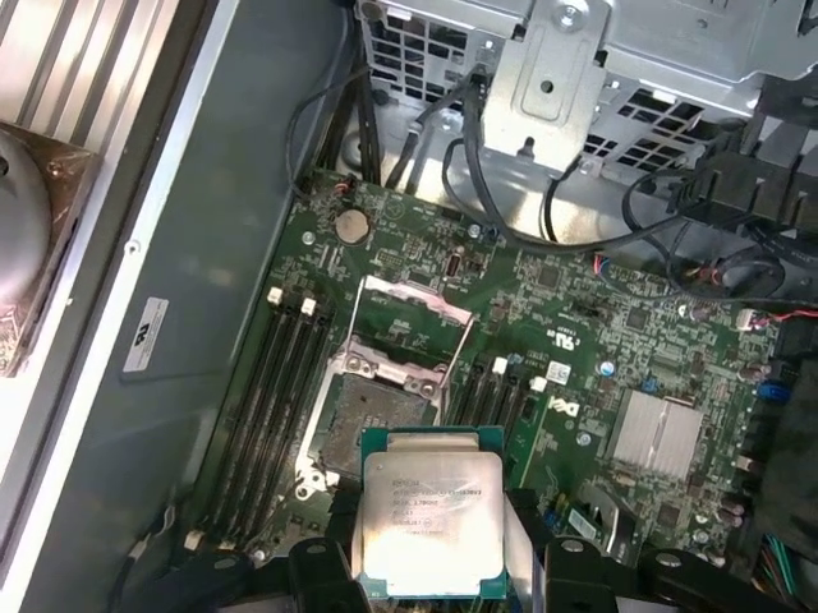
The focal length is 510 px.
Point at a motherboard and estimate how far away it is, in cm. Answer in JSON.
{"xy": [617, 395], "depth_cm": 30.2}
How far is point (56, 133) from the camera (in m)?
0.343
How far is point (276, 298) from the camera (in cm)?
29.0
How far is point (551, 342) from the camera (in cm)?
30.5
